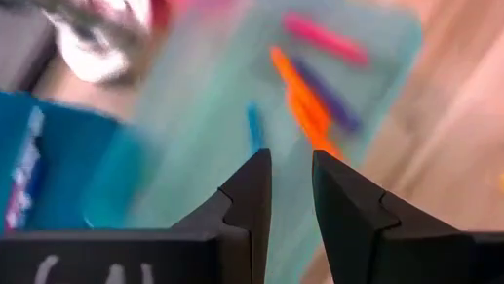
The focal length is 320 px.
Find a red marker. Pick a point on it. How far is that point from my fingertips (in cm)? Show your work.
Where the fingertips would meet: at (296, 167), depth ≈ 11.0 cm
Red marker: at (339, 46), depth ≈ 27.9 cm
Forward = object depth - fingertip depth = 27.9 - 11.0 = 16.9 cm
Right of the fingertips ≈ 5.4 cm
Down from the fingertips ≈ -7.7 cm
Straight-line distance = √(forward² + right² + down²) = √(16.9² + 5.4² + (-7.7)²) = 19.3 cm
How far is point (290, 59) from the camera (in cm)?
29.4
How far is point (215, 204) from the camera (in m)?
0.067
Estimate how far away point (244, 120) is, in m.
0.301
